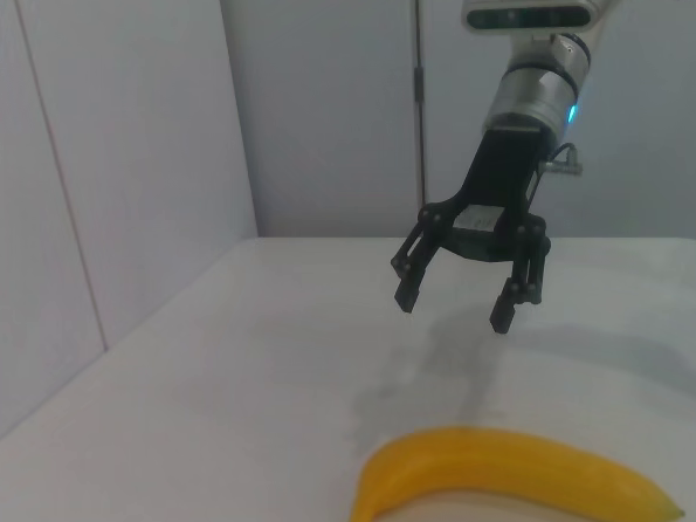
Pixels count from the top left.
camera to the yellow banana at [515, 481] distance pls
~449 millimetres
Tell me how far it is between the yellow banana at [515, 481] and the surface at [558, 476].
~27 millimetres
Of the surface at [558, 476] and the surface at [394, 7], which sits deeper in the scene?
The surface at [394, 7]
Q: distance between the surface at [687, 210] and the surface at [394, 7]?
~427 millimetres
the camera and the surface at [121, 211] less than 1000 millimetres apart? Reply YES or NO.
YES
What's the z-distance of the surface at [687, 210] from the camera?
~874 millimetres
Tell me how far into the scene the surface at [178, 203] sits, measured from the camera.
~813 millimetres
What's the straight distance from the surface at [121, 211] over to the surface at [296, 39]?
~349 millimetres
